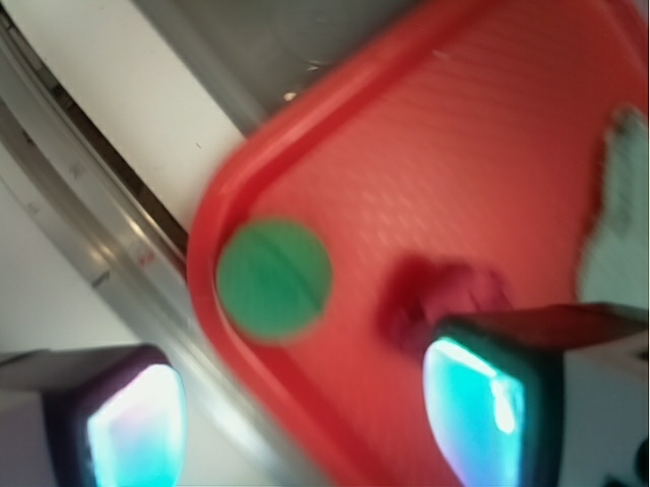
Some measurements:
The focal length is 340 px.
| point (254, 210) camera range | 16.0 centimetres |
